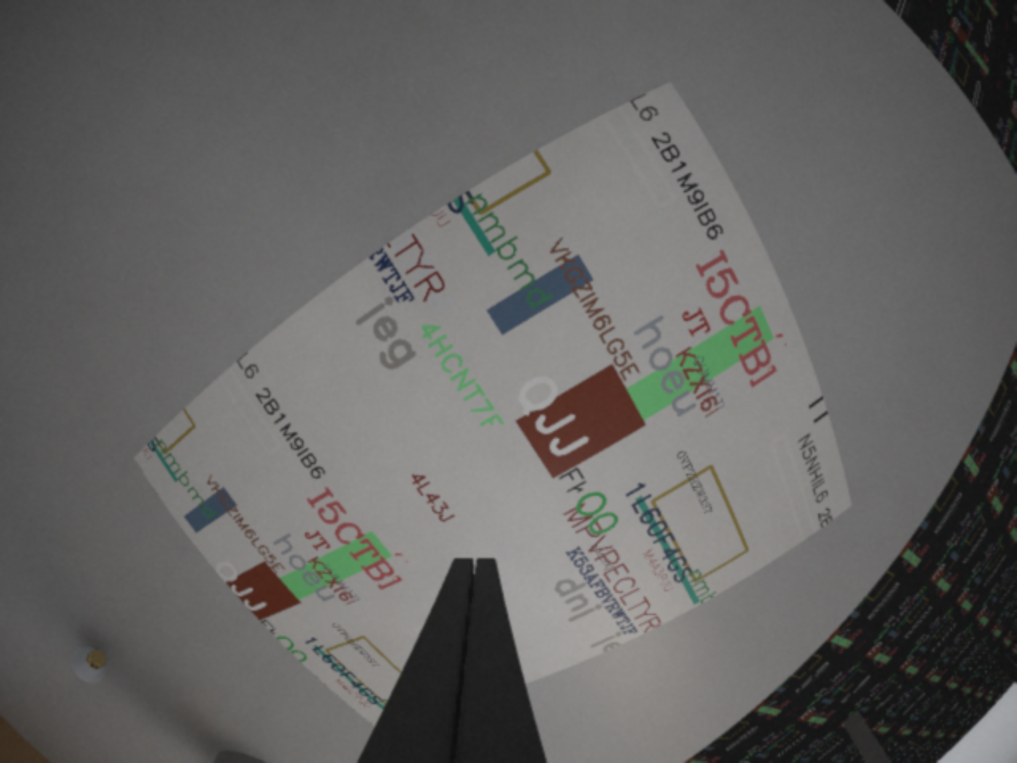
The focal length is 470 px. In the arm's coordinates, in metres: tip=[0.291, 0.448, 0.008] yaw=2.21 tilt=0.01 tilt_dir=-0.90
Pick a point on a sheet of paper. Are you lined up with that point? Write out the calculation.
Sheet of paper: pixel (518, 417)
Going straight down, the gripper lands at: (489, 463)
Gap right in the image ~ 0.012 m
Gap up in the image ~ 0.019 m
Image right, in the arm's axes = (cos(yaw), sin(yaw)) = (cos(2.21), sin(2.21)) = (-0.597, 0.803)
Image up, in the arm's axes = (-sin(yaw), cos(yaw)) = (-0.803, -0.597)
Move = gap right * image right + gap up * image up = 0.012 * (-0.597, 0.803) + 0.019 * (-0.803, -0.597) = (-0.022, -0.002) m
Target = tip + move = (0.291, 0.448) + (-0.022, -0.002) = (0.269, 0.446) m
Distance to move = sqrt((-0.022)**2 + (-0.002)**2) = 0.022 m
Lined up (within 0.02 m)? 0.022 >= 0.02, so no
